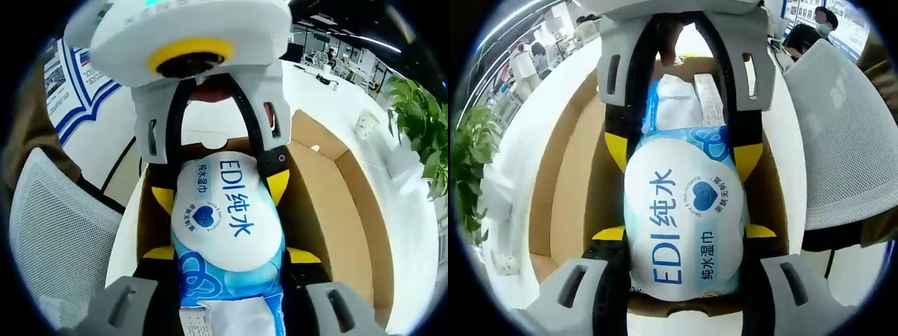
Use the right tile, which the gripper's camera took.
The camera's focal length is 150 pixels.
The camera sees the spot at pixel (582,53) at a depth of 53.0cm.
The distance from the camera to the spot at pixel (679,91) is 17.6cm.
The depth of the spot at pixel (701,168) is 9.3cm.
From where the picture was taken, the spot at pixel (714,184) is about 8.8cm away.
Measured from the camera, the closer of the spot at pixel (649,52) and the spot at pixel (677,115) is the spot at pixel (649,52).
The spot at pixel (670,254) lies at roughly 7.5cm from the camera.
